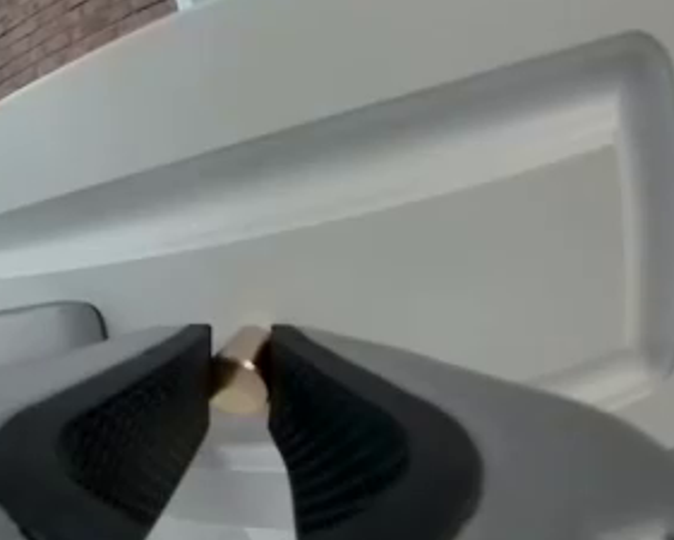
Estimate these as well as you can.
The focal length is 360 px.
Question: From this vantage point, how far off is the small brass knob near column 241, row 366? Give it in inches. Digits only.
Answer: 4

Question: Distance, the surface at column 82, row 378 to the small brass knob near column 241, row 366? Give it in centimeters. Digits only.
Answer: 5

